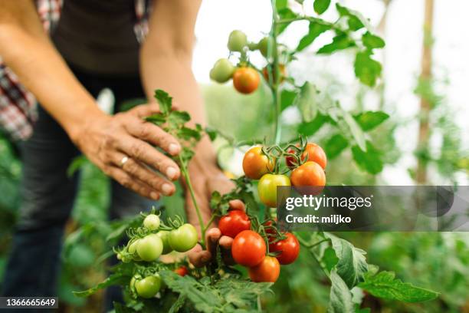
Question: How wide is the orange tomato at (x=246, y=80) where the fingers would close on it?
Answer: around 4.7 cm

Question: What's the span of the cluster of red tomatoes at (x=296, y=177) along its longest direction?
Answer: around 11.3 cm

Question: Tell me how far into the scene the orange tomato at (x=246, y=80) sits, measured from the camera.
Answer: around 102.8 cm

